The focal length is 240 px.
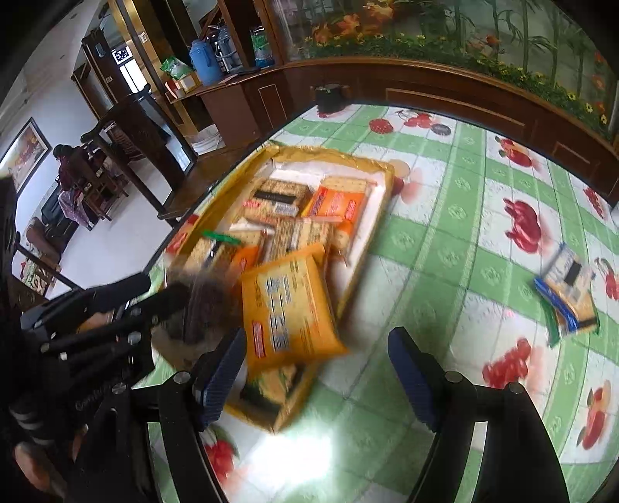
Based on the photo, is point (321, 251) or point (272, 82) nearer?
point (321, 251)

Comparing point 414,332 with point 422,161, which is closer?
point 414,332

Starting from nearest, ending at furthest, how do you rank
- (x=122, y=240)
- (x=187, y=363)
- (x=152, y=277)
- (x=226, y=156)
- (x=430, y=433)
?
(x=430, y=433), (x=187, y=363), (x=152, y=277), (x=226, y=156), (x=122, y=240)

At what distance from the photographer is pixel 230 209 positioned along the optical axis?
0.289 m

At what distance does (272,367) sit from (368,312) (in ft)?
0.325

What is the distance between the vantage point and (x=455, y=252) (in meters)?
0.219

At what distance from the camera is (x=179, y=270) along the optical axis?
0.191 meters

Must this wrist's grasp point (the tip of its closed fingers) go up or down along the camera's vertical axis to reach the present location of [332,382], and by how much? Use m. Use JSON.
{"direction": "down", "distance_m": 0.062}

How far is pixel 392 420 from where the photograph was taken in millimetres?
158

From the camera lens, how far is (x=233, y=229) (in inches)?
11.57

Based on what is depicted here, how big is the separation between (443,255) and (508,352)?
121 millimetres

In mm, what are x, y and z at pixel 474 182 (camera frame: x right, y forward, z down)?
(219, 261, -116)

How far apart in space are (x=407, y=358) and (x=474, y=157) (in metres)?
0.361

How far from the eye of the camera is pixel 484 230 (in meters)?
0.224

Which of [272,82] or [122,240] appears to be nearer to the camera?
[272,82]

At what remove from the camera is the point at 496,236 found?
217 mm

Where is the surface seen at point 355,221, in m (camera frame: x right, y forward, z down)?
(0.041, 0.240, -0.046)

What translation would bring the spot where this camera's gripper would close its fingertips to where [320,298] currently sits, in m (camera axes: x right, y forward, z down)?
(0.002, 0.039, -0.014)

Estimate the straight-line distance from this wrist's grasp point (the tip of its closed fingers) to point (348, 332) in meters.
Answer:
0.083

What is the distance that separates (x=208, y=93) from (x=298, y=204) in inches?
57.09

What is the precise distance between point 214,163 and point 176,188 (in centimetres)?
20.6

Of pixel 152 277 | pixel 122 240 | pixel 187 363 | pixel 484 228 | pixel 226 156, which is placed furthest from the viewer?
pixel 122 240

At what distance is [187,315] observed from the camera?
0.177 meters

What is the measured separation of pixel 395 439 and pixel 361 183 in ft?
0.867

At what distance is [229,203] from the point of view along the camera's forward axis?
11.27 inches

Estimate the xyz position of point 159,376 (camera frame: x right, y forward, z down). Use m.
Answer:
(-0.185, 0.214, 0.130)

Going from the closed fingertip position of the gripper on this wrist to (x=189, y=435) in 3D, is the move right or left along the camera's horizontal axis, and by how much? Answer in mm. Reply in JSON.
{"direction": "left", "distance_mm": 36}
